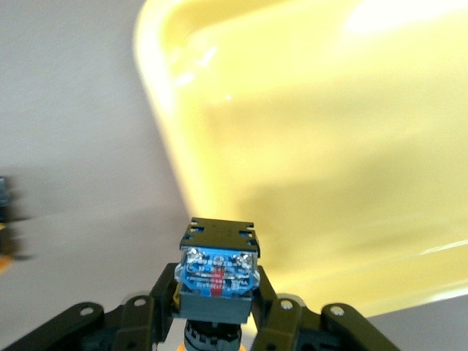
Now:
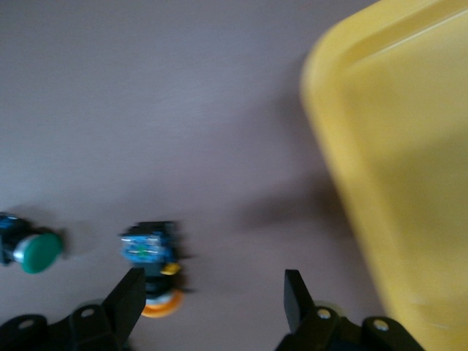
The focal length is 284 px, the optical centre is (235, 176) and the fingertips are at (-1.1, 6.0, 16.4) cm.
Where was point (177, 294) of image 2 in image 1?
[3, 261]
